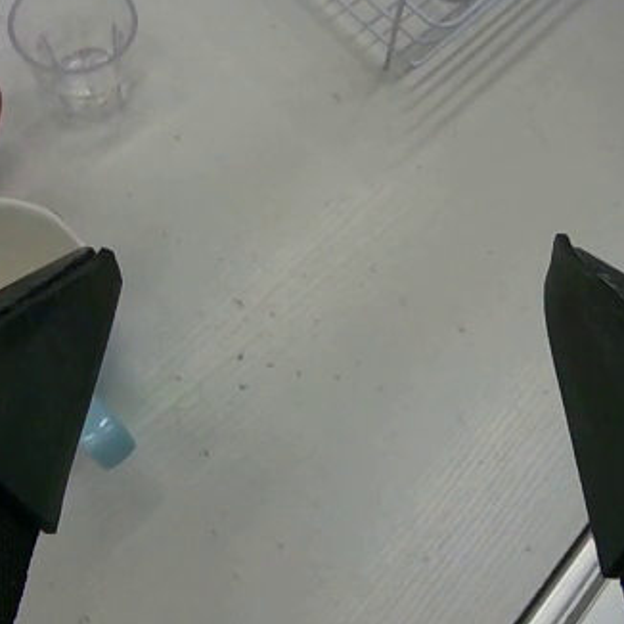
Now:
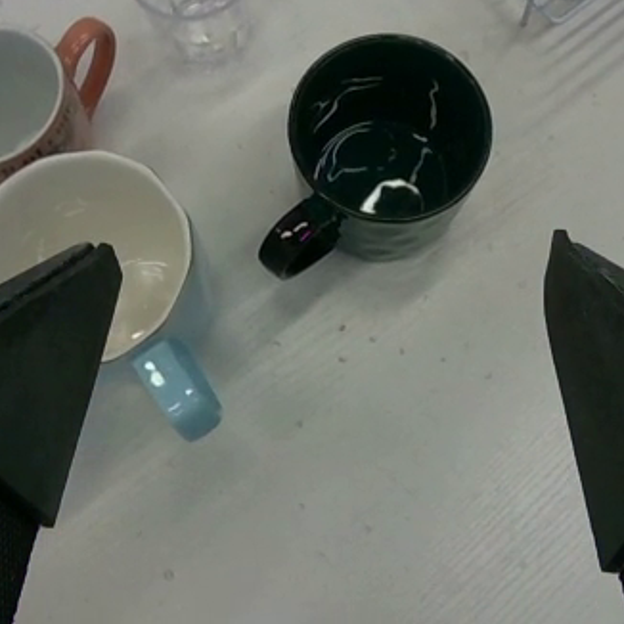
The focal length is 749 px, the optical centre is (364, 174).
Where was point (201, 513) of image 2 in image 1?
[114, 553]
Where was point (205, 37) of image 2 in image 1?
[88, 91]
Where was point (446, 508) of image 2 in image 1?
[352, 515]
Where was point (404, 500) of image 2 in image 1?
[312, 513]
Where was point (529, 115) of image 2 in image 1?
[397, 149]
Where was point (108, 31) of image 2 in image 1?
out of view
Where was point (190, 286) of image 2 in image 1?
hidden
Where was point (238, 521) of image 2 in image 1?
[151, 555]
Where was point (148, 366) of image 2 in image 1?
hidden
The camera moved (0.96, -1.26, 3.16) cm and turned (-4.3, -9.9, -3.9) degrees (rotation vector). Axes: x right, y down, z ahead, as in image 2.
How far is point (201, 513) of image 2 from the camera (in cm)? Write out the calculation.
Match in image 1: (114, 553)
Lens distortion: small
Corrected for the turn = (114, 553) rotated by (4.3, 9.9, 3.9) degrees = (236, 458)
Disparity in y = 458 - 513 = -55 px
Pixels from centre = 458 - 174 = 284 px
Depth = (focal length · move down - pixels from centre · move ahead) / disparity = (749 · (-1.26) - 284 · 3.16) / (-55) = (-943.74 - 897.44) / (-55) = -1841.18 / (-55) = 33.5 cm
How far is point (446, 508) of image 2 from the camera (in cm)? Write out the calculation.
Match in image 1: (352, 515)
Lens distortion: small
Corrected for the turn = (352, 515) rotated by (4.3, 9.9, 3.9) degrees = (460, 455)
Disparity in y = 455 - 508 = -53 px
Pixels from centre = 455 - 174 = 281 px
Depth = (focal length · move down - pixels from centre · move ahead) / disparity = (749 · (-1.26) - 281 · 3.16) / (-53) = (-943.74 - 887.96) / (-53) = -1831.7 / (-53) = 34.6 cm
